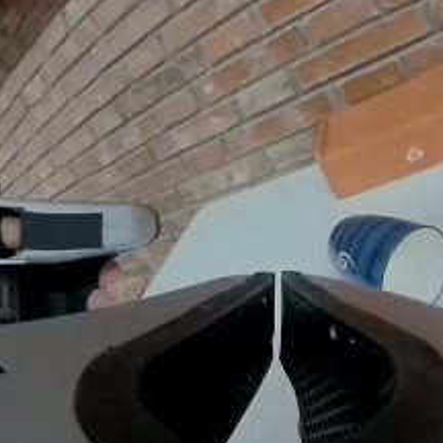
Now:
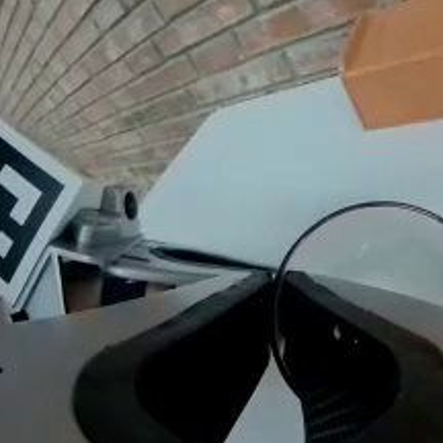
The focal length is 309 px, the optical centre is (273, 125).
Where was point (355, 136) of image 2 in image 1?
[332, 205]
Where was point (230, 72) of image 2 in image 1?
[217, 172]
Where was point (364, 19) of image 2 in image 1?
[326, 120]
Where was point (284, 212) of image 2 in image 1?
[289, 266]
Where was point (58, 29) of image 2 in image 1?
[50, 134]
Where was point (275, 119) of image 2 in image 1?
[263, 205]
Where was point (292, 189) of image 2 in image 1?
[291, 250]
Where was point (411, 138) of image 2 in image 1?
[372, 199]
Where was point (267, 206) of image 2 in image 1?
[274, 265]
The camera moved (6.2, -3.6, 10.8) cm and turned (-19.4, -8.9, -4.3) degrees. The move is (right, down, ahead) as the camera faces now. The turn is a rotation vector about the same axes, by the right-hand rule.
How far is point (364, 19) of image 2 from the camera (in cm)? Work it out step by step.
Match in image 1: (326, 120)
Lens distortion: too large to triangulate
Estimated depth ≈ 35.8 cm
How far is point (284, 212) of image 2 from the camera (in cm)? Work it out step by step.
Match in image 1: (289, 266)
Lens distortion: too large to triangulate
Estimated depth ≈ 29.4 cm
